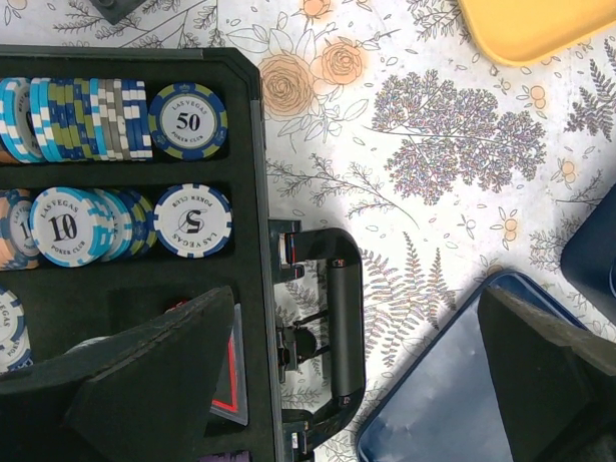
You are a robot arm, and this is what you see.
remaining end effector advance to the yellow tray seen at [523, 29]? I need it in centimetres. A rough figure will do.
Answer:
22
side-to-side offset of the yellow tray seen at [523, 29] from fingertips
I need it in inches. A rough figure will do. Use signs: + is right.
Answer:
4
